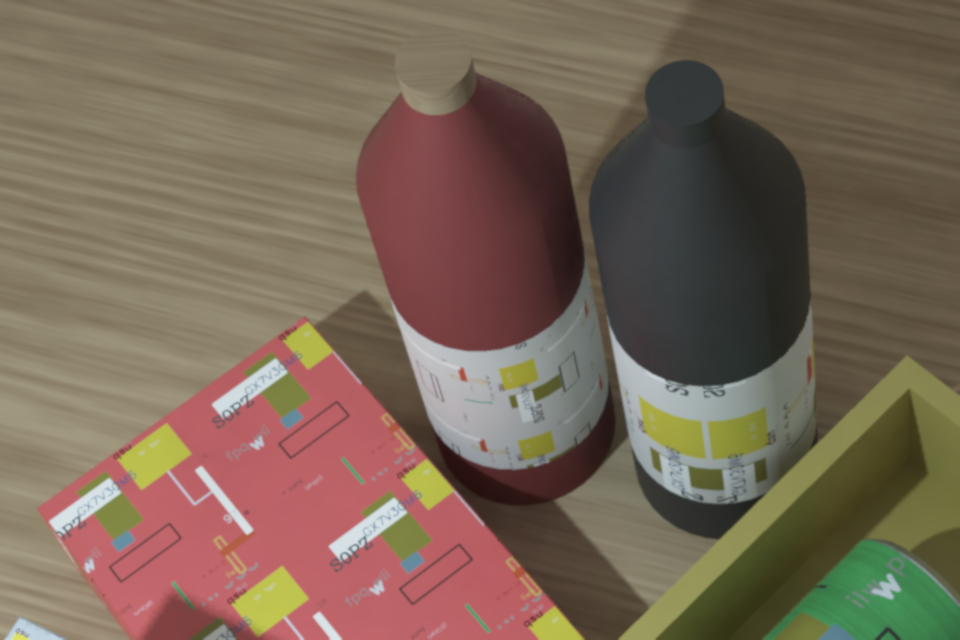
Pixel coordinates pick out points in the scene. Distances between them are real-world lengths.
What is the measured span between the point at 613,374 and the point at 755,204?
0.910 ft

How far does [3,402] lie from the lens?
4.443 feet

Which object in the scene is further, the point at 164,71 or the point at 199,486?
the point at 164,71

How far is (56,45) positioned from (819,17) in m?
0.412

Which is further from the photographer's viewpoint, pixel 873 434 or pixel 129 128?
pixel 129 128

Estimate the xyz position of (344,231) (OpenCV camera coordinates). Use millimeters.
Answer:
(-70, -45, 1378)

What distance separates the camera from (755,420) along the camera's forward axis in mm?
1166

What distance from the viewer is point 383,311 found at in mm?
1351

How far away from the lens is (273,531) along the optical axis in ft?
4.042

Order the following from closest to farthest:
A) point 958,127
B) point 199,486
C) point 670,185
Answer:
1. point 670,185
2. point 199,486
3. point 958,127

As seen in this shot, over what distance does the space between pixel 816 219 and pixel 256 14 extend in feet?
1.083

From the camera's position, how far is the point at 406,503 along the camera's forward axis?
1230mm

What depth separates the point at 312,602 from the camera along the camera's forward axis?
121.2cm

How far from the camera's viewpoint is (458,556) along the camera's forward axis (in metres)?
1.213

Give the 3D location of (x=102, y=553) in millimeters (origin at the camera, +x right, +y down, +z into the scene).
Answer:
(-174, 108, 1238)

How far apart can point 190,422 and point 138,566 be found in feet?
0.249

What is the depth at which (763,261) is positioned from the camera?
41.85 inches
